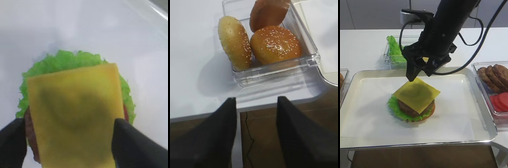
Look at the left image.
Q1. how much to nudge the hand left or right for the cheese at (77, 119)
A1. right 0.3 in

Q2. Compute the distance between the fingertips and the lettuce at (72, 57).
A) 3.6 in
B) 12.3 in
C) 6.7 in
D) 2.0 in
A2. A)

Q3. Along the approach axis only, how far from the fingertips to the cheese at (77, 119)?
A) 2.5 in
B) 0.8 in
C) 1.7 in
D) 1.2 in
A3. C)

